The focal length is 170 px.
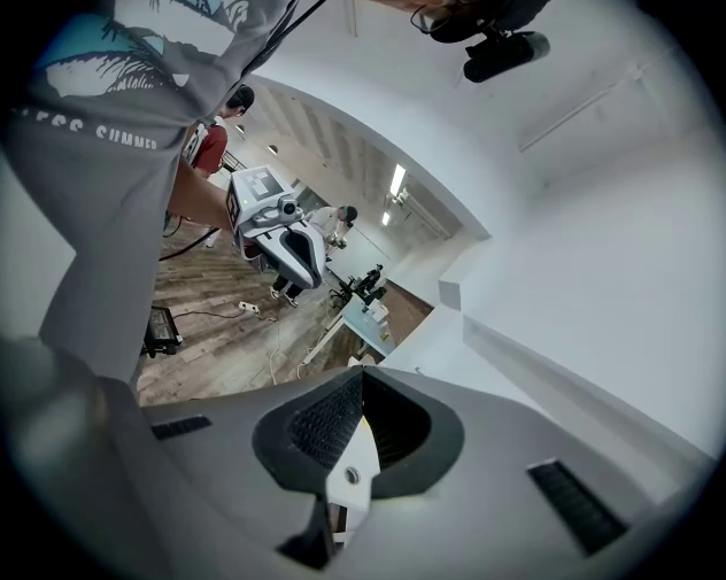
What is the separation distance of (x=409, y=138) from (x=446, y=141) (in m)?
0.302

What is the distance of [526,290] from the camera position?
751 millimetres

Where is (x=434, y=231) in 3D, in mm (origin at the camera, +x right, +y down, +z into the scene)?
(1372, -1117, 3083)

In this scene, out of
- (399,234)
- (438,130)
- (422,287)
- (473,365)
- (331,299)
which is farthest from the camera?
(399,234)

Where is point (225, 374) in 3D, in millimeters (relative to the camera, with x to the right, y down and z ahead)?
(-997, 624, 1005)

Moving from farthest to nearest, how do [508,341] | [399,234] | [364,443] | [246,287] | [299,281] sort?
[399,234] > [246,287] > [508,341] > [364,443] > [299,281]

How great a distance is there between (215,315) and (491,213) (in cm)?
250.7

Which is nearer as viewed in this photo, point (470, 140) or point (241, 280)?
point (470, 140)

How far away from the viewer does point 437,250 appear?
3.075 meters

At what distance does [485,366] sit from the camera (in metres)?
0.829

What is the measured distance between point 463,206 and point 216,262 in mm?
2781

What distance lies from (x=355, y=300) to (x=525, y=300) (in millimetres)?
2033

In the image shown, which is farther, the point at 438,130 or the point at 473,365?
the point at 438,130

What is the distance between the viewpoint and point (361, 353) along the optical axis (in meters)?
2.864

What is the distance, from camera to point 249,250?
20.8 centimetres

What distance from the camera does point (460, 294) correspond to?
1137 mm

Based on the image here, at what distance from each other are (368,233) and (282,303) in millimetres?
3525

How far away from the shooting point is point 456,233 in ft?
9.197

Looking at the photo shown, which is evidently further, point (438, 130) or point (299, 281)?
point (438, 130)

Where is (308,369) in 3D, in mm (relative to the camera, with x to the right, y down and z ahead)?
(-592, 864, 1758)

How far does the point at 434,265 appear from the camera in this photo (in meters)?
2.598

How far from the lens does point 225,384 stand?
95.2cm

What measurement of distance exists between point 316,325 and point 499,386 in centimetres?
246.0
